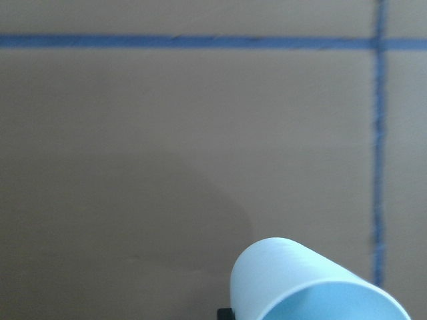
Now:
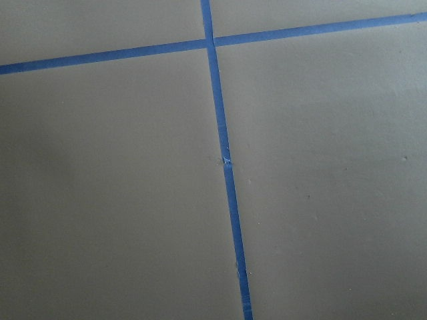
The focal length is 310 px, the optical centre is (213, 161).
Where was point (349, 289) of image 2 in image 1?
out of view
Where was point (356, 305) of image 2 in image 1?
out of view
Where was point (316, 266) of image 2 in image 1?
out of view
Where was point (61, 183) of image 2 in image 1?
out of view
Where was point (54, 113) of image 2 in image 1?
out of view
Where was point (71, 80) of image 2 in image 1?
out of view
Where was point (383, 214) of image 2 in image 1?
out of view
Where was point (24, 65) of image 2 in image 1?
out of view
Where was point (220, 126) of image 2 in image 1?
out of view
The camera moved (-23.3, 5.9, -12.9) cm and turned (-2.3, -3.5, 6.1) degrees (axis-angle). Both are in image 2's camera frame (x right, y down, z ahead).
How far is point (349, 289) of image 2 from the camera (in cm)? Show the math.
In image 1: out of view, so can't triangulate
Depth ≈ 35.9 cm
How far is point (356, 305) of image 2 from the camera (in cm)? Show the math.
In image 1: out of view, so can't triangulate
Depth ≈ 36.0 cm
